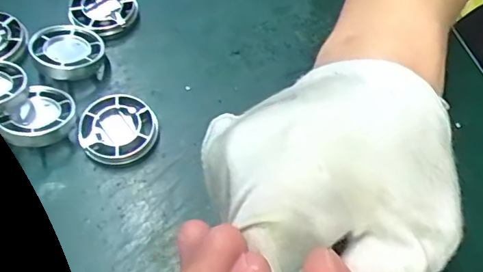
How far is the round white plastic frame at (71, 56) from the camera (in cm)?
27.6
